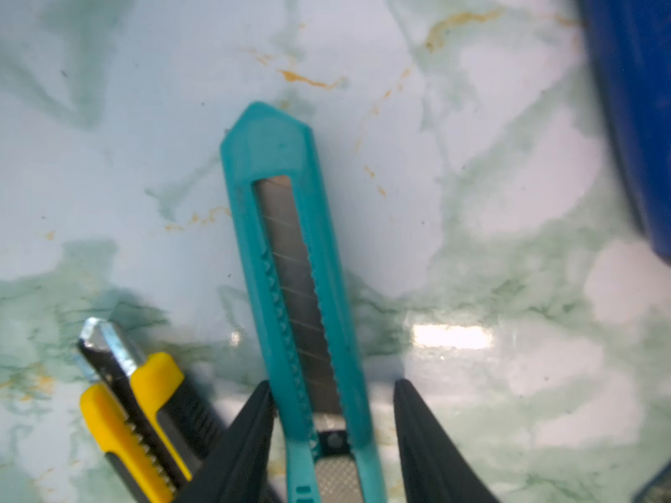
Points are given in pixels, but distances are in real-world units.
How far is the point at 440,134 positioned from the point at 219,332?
8.6 cm

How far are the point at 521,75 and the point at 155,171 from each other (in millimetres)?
99

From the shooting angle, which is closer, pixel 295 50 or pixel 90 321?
pixel 295 50

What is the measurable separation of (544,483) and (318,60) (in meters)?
0.159

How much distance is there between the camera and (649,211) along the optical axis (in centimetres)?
7.4

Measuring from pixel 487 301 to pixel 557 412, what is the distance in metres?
0.051

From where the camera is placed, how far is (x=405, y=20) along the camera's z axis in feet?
0.217

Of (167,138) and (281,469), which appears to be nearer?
(167,138)

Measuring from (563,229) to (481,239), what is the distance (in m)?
0.023

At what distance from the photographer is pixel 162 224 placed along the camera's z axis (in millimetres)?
80

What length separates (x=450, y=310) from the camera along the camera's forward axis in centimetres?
9.0

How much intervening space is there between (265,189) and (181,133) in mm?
27

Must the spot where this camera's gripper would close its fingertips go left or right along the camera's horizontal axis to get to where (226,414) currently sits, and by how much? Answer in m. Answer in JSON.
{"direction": "left", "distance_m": 0.036}

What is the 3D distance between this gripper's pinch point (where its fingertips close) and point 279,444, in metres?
0.029

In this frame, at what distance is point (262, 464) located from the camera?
0.288 feet

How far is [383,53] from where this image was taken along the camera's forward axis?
0.224ft

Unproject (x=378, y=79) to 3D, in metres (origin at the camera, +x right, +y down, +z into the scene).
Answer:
(0.011, -0.041, 0.070)

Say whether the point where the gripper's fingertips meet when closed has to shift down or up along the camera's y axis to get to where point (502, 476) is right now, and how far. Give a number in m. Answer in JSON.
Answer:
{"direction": "down", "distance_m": 0.034}

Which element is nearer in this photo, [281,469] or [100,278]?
[100,278]

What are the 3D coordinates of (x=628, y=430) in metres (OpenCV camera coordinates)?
(0.103, 0.059, 0.106)

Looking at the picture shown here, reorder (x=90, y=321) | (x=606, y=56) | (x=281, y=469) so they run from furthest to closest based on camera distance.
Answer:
(x=281, y=469) > (x=90, y=321) > (x=606, y=56)

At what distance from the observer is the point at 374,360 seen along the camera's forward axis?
0.096 meters

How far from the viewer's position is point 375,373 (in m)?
0.097

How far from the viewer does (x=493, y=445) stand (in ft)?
0.352

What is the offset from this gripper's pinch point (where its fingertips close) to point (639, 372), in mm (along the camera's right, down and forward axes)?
(103, -7, 1)

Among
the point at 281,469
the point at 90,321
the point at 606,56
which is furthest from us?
the point at 281,469

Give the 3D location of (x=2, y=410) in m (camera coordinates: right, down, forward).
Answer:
(-0.118, 0.053, 0.100)
